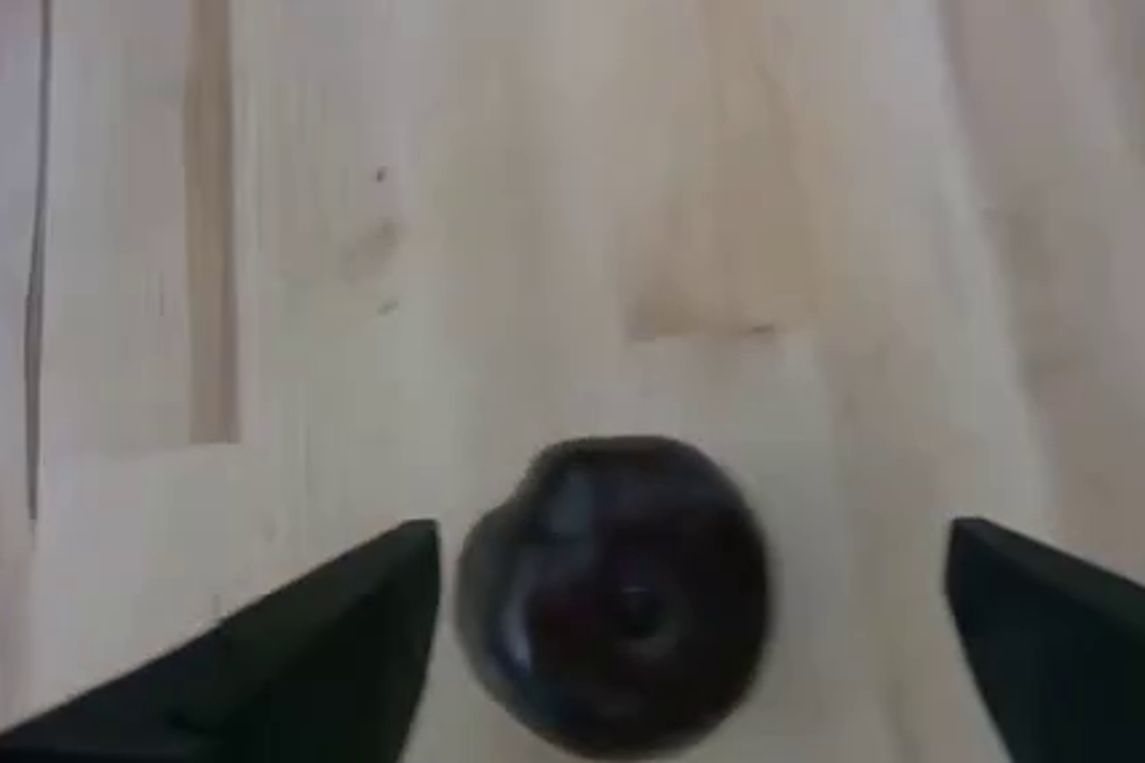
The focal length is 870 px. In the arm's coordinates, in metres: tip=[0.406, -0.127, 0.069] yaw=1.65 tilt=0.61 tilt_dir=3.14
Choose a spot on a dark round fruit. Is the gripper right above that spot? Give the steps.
Dark round fruit: at (616, 606)
Going straight down, the gripper lands at: (673, 566)
Gap right in the image ≈ -0.009 m
Gap up in the image ≈ -0.006 m
Image right, in the arm's axes = (cos(yaw), sin(yaw)) = (cos(1.65), sin(1.65)) = (-0.079, 0.997)
Image up, in the arm's axes = (-sin(yaw), cos(yaw)) = (-0.997, -0.079)
Move = gap right × image right + gap up × image up = -0.009 × (-0.079, 0.997) + (-0.006) × (-0.997, -0.079) = (0.007, -0.008) m
Goal = tip + move = (0.406, -0.127) + (0.007, -0.008) = (0.413, -0.135) m
Distance to move = √(0.007² + (-0.008)²) = 0.011 m
Lined up (within 0.02 m)? 0.011 < 0.02, so yes
